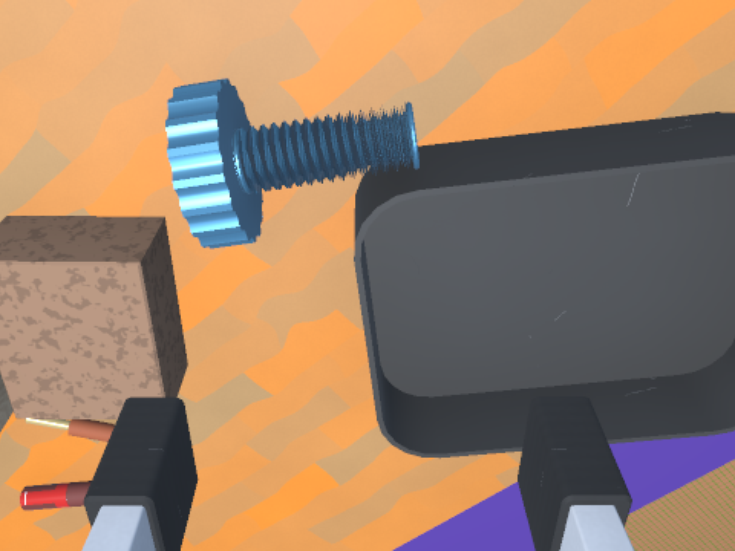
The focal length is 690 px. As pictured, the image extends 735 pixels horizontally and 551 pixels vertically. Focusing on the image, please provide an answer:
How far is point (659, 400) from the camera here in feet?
0.86

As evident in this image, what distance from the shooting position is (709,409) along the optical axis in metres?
0.25

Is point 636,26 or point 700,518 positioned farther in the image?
point 700,518

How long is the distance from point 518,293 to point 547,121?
0.06m

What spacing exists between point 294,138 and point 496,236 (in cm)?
8.4

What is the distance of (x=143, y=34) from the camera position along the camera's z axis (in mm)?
205

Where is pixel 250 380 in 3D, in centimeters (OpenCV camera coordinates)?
(-4.7, 4.2, 27.5)

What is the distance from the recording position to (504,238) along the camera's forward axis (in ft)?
0.78

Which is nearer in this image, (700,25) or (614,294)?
(700,25)

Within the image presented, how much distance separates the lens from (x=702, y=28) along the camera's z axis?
0.676ft

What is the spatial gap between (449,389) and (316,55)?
139 millimetres

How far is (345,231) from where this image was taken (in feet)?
0.79

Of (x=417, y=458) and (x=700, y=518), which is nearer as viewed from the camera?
(x=417, y=458)

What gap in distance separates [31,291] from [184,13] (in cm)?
9.8

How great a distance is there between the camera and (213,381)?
0.28 metres

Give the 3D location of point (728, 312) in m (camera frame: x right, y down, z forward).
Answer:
(0.133, 0.014, 0.256)

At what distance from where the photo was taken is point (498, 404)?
10.57 inches
